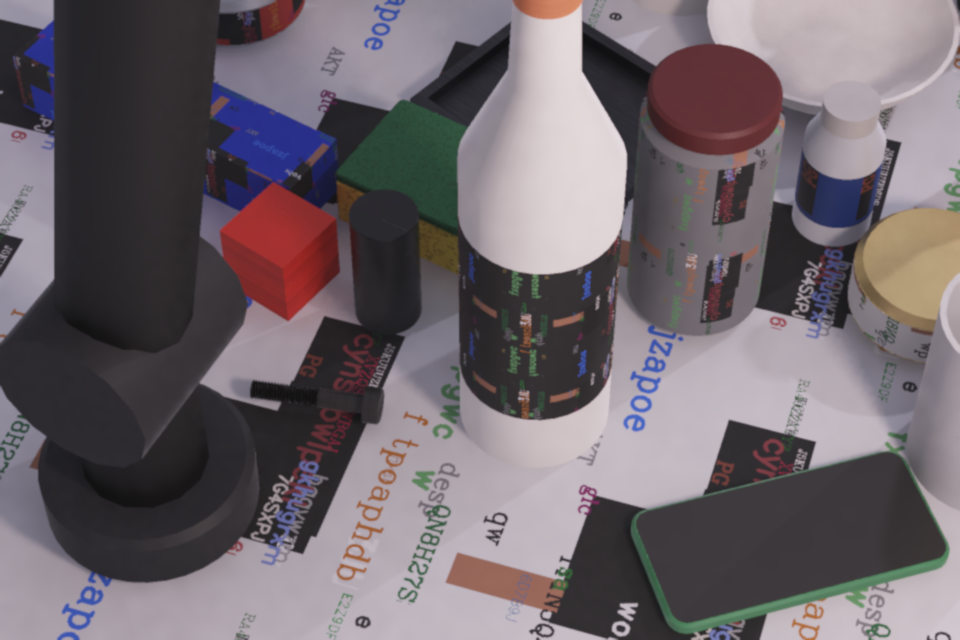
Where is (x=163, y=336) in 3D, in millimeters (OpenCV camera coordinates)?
(-137, 7, 972)

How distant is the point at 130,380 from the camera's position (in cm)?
96.7

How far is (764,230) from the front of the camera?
1.132 metres

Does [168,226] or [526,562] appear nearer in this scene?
[168,226]

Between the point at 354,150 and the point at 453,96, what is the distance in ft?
0.320

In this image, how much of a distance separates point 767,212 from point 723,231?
0.096ft

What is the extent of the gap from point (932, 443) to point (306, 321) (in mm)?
331

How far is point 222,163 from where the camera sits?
3.968 feet

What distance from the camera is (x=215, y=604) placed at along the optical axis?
1.074m

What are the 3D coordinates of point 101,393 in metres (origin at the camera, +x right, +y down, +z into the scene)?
(-0.164, 0.032, 0.968)

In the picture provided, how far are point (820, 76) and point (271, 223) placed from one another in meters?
0.343

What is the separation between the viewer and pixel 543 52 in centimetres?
93.4

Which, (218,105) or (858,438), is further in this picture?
(218,105)

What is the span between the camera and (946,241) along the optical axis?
1174 mm

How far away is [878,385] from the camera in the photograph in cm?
115.8

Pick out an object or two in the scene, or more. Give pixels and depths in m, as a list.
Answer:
- jar [704, 188]: 1.083 m
- block [281, 250]: 1.159 m

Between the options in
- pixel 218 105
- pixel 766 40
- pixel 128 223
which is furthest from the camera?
pixel 766 40

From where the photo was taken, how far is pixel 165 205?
891 millimetres
